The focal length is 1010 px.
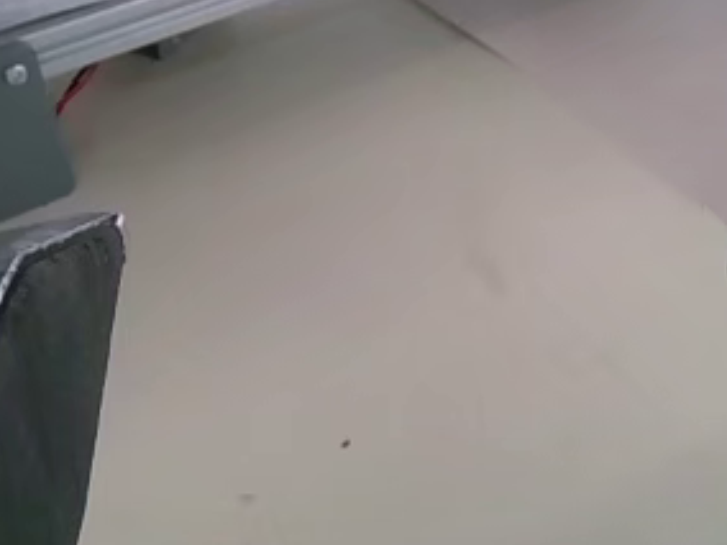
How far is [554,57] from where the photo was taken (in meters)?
0.436

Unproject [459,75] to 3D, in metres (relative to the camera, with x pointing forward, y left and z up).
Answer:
(0.428, -0.041, 0.085)

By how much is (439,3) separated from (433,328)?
0.684ft

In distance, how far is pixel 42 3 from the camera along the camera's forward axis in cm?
33.2

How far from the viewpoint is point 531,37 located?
0.449m

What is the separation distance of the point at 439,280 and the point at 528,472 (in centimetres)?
8.0

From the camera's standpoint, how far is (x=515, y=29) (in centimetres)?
45.3

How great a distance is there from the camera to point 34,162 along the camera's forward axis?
13.85 inches

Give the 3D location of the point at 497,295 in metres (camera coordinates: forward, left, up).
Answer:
(0.330, -0.044, -0.007)

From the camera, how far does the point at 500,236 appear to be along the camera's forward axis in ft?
1.150

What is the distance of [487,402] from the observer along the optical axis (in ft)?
0.973

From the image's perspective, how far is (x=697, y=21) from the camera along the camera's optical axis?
45.4 cm

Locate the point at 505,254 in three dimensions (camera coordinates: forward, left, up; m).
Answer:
(0.343, -0.049, 0.006)

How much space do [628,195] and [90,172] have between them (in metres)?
0.201

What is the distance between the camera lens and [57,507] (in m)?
0.081
